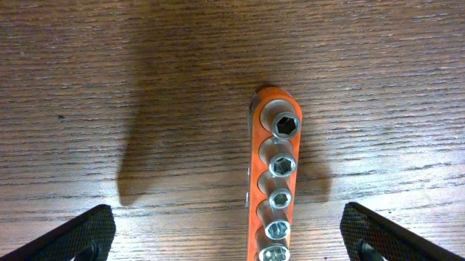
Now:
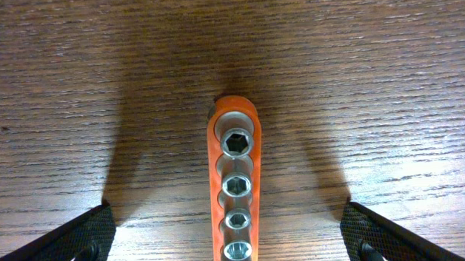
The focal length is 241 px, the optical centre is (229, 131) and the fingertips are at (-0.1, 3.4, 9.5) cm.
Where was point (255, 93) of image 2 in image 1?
[293, 85]
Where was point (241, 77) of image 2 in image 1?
[281, 70]
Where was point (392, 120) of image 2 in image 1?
[417, 111]
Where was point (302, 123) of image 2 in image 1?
[334, 114]
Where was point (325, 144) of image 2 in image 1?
[354, 133]
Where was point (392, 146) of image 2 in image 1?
[415, 136]
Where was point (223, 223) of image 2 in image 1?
[263, 204]
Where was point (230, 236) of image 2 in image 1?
[269, 217]
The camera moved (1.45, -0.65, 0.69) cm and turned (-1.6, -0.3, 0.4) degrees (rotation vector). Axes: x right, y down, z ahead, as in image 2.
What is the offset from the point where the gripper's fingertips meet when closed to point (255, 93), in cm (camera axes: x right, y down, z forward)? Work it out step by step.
In image 1: (293, 85)
Lens distortion: small
Without the rotation = (293, 85) rotated by (1.6, 0.3, -0.4) degrees = (294, 77)
Disparity in x = 294 - 255 = 39 px
Pixels from centre = 294 - 229 = 65 px
Depth = (focal length × move right - pixels from centre × move ahead) / disparity = (241 × 1.45 - 65 × 0.69) / 39 = (349.45 - 44.85) / 39 = 304.6 / 39 = 7.8 cm
Right of the camera = (x - centre x) × depth / focal length = (255 - 229) × 7.8 / 241 = 0.8 cm
Down from the camera = (y - centre y) × depth / focal length = (93 - 131) × 7.8 / 241 = -1.2 cm
From the fingertips = (right, down, depth) - fingertips = (0.8, -1.2, 7.8) - (-0.1, 3.4, 9.5) = (0.9, -4.6, -1.7) cm
Would the fingertips close on that exact spot? no
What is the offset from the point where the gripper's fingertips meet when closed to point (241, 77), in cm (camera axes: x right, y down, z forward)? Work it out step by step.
In image 1: (281, 70)
Lens distortion: small
Without the rotation = (281, 70) rotated by (1.6, 0.3, -0.4) degrees = (282, 62)
Disparity in x = 282 - 241 = 41 px
Pixels from centre = 282 - 229 = 53 px
Depth = (focal length × move right - pixels from centre × move ahead) / disparity = (241 × 1.45 - 53 × 0.69) / 41 = (349.45 - 36.57) / 41 = 312.88 / 41 = 7.6 cm
Right of the camera = (x - centre x) × depth / focal length = (241 - 229) × 7.6 / 241 = 0.4 cm
Down from the camera = (y - centre y) × depth / focal length = (77 - 131) × 7.6 / 241 = -1.7 cm
From the fingertips = (right, down, depth) - fingertips = (0.4, -1.7, 7.6) - (-0.1, 3.4, 9.5) = (0.5, -5.1, -1.9) cm
Would the fingertips close on that exact spot? no
